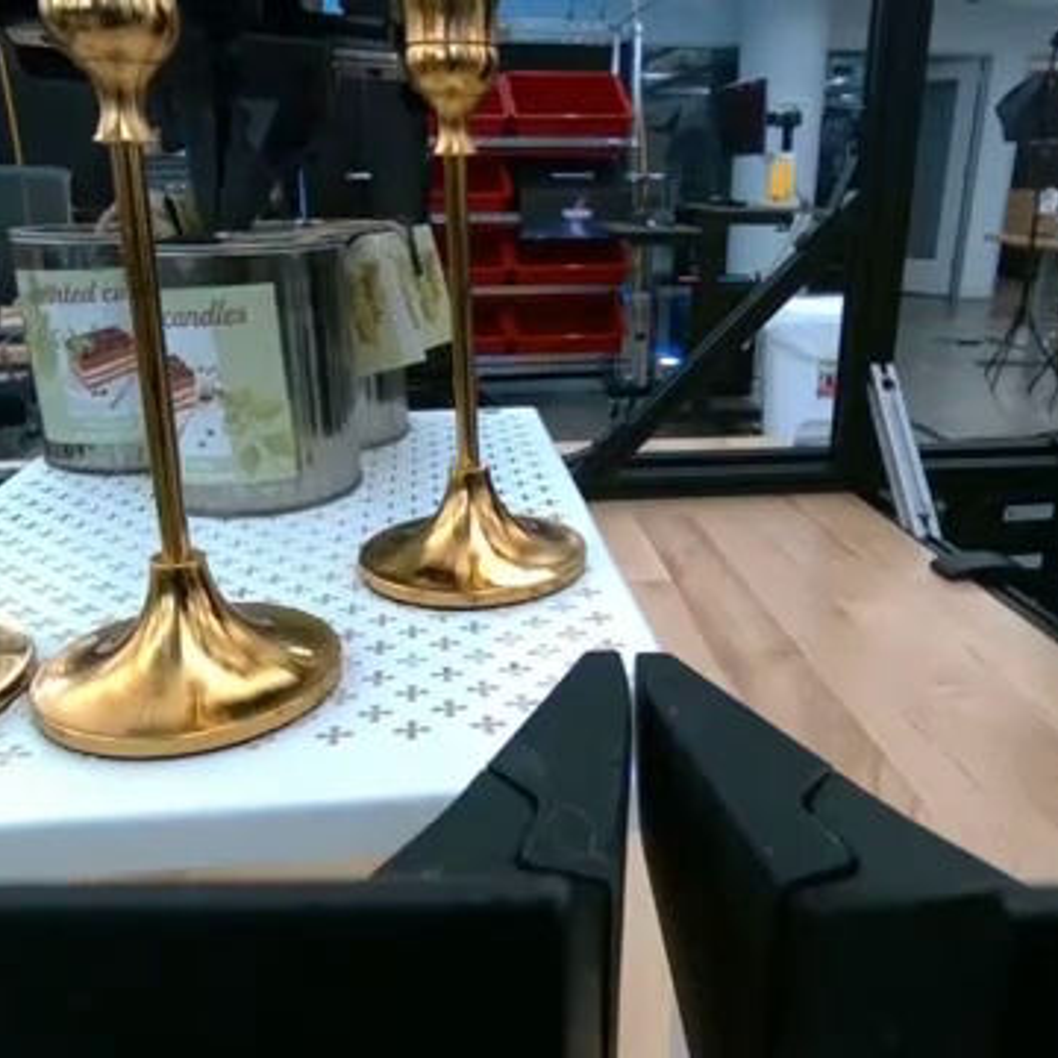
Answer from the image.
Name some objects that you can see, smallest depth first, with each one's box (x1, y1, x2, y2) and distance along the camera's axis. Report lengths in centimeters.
gold candlestick holder: [32, 0, 341, 758]; 19.7 cm
gold candlestick holder: [359, 0, 585, 608]; 26.7 cm
metal tin can: [12, 229, 361, 514]; 31.2 cm
red storage bin: [503, 71, 635, 138]; 357.9 cm
red storage bin: [514, 241, 629, 288]; 368.8 cm
red storage bin: [508, 294, 623, 356]; 386.9 cm

